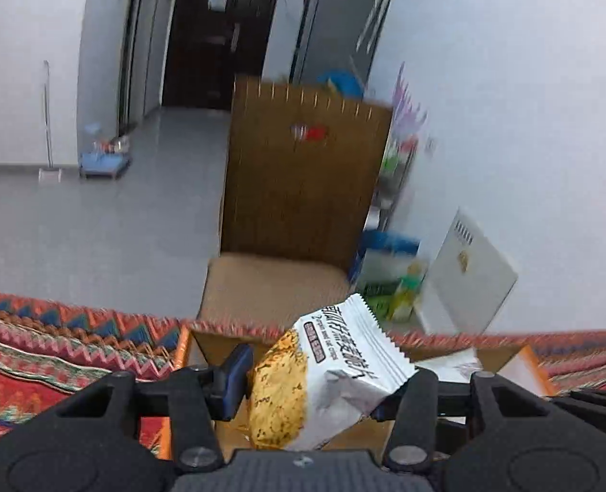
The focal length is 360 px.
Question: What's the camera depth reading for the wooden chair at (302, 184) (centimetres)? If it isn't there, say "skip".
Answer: 88.5 cm.

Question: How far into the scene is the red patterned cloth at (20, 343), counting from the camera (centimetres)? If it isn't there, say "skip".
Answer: 26.4 cm.

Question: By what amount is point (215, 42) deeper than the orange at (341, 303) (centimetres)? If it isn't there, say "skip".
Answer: skip

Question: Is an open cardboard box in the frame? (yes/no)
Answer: Yes.

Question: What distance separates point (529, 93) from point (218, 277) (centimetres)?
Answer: 110.6 cm.

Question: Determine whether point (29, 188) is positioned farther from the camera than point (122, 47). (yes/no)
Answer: No.

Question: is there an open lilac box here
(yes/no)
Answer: No.

